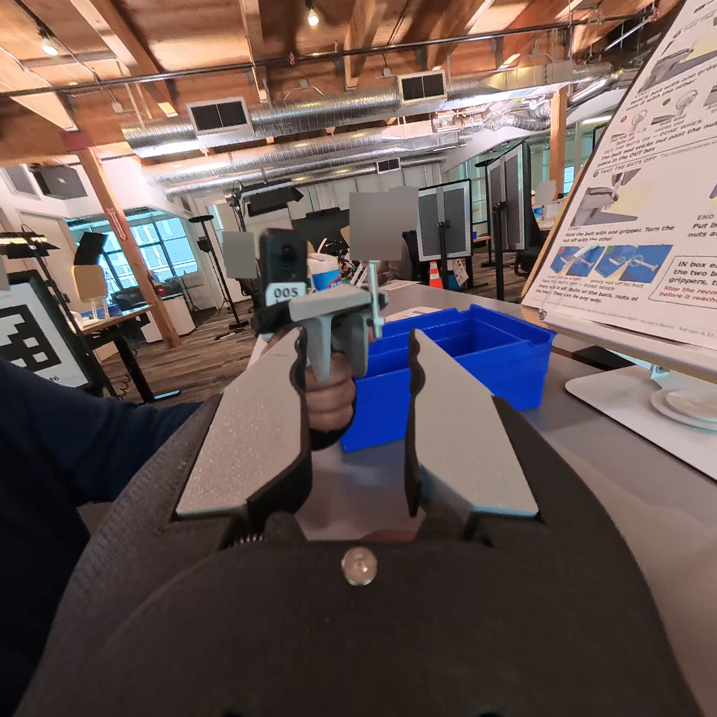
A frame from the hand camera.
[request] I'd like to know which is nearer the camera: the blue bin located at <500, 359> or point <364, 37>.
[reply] The blue bin located at <500, 359>.
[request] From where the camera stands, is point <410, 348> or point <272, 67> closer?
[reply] Point <410, 348>.
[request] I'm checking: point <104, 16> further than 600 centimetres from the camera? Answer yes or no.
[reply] No.
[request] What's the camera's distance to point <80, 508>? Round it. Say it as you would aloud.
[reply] Forty-six centimetres.
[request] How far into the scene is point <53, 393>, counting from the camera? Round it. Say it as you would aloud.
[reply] Thirty-four centimetres.
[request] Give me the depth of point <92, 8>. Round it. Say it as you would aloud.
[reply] Two hundred thirty-three centimetres.
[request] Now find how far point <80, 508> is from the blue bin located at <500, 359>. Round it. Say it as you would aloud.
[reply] Sixty-four centimetres.
